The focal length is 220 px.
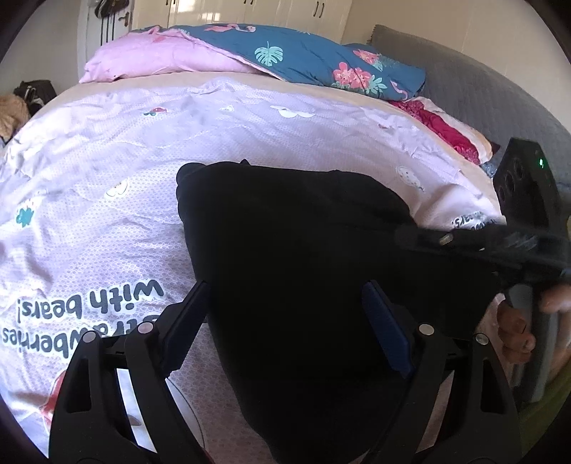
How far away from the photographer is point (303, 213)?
0.553 ft

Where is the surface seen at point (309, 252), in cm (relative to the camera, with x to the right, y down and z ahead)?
(1.7, 1.7, 14.6)

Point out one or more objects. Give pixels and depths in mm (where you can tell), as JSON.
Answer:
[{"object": "blue floral duvet", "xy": [314, 57], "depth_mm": 691}, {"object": "pink pillow", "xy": [160, 60], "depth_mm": 610}, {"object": "grey headboard", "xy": [481, 96]}, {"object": "black garment", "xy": [296, 250], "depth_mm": 145}, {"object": "lilac quilt", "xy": [106, 160], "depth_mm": 219}]

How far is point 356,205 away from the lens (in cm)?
18.7

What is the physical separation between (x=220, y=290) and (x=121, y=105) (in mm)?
471

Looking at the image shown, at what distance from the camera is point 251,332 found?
111 mm

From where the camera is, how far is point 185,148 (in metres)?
0.27

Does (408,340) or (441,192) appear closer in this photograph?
(408,340)

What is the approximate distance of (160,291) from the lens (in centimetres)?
14.9

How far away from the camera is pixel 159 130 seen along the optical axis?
28.5 centimetres

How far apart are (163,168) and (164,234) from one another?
0.10 m

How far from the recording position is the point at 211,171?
0.589 ft

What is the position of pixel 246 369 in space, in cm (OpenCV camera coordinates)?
(-2.1, 7.7, 10.0)

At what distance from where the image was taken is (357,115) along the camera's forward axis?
49.5cm

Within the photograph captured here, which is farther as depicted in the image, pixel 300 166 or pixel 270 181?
pixel 300 166

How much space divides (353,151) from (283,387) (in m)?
0.36

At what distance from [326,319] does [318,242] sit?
5.5 cm
